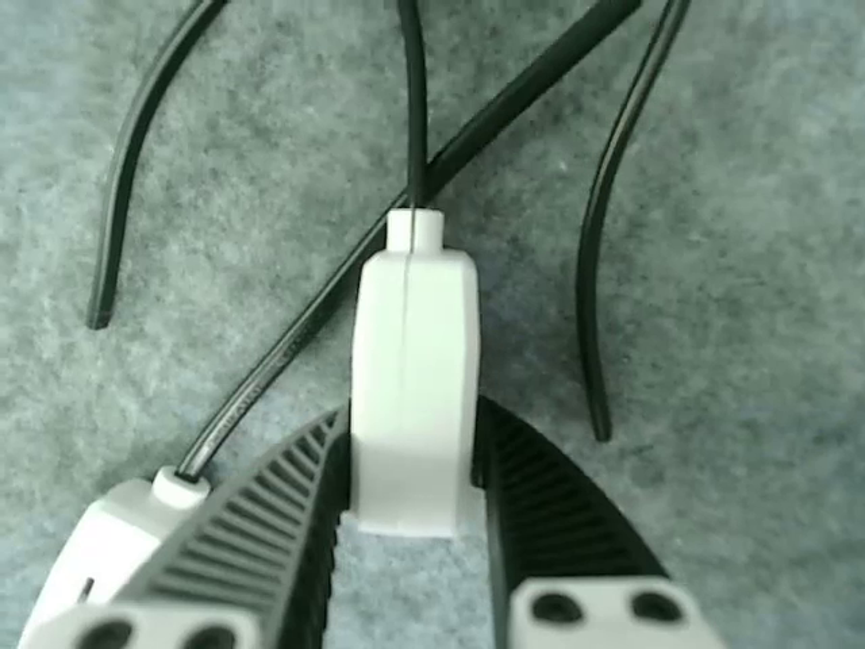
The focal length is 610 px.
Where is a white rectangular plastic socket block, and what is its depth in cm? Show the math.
Position in the image: (412, 367)
Edges: (352, 371), (478, 375)
Size in pixels = √((478 − 352)² + (375 − 371)²) = 126 px
Actual size ≈ 2.1 cm
Depth = focal length × actual size ÷ size in pixels = 610 × 2.1 ÷ 126 = 10.2 cm
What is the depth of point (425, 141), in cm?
11.3
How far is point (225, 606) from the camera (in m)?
0.076
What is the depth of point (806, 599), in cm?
12.9
